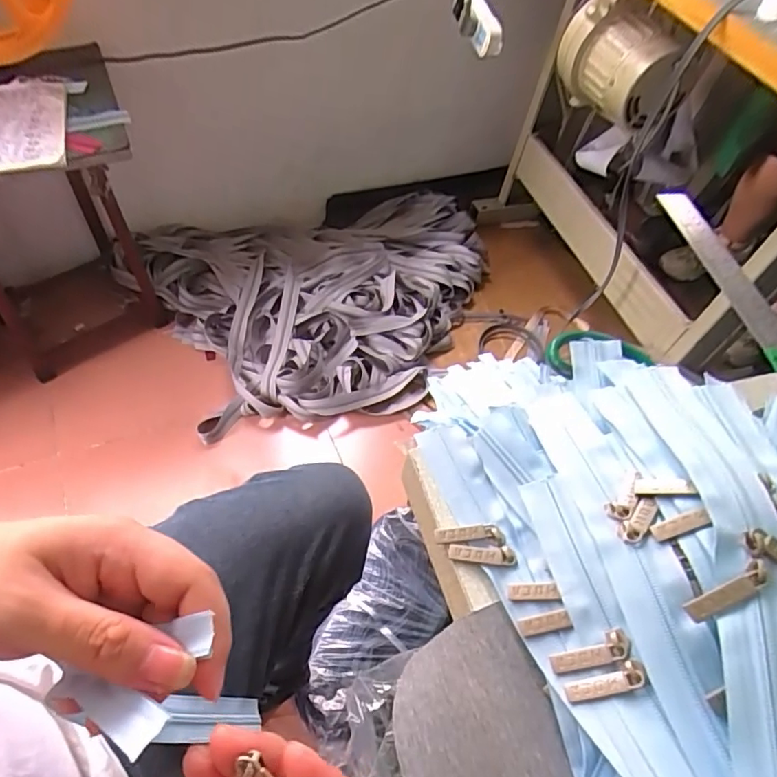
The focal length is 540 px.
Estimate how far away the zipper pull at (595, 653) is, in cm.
27.3
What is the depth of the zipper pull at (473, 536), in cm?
32.6
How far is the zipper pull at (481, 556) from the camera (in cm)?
31.9
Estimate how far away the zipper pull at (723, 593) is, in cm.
25.1
